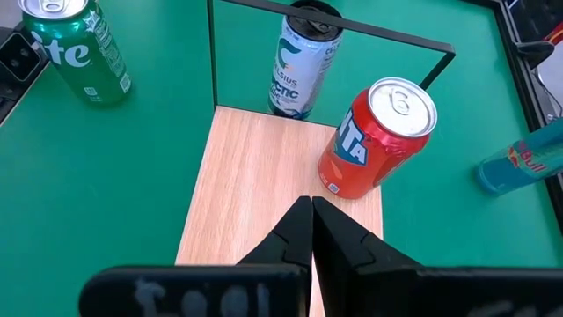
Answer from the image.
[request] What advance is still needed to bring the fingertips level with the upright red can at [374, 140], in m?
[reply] 0.104 meters or so.
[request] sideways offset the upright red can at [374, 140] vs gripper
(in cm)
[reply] Roughly 5.4 centimeters to the right for the upright red can at [374, 140].
